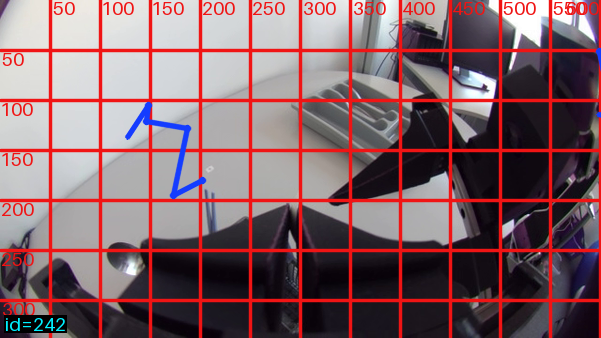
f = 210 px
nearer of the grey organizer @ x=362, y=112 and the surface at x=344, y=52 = The grey organizer @ x=362, y=112
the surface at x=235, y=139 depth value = 55.1 cm
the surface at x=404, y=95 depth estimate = 73.4 cm
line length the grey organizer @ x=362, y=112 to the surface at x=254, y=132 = 32.9 cm
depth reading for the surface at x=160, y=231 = 35.4 cm
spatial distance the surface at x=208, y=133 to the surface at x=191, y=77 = 20.3 cm
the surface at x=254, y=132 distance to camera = 56.8 cm
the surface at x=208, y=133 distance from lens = 57.1 cm
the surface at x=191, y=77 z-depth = 59.0 cm
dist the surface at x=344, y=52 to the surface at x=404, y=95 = 51.5 cm
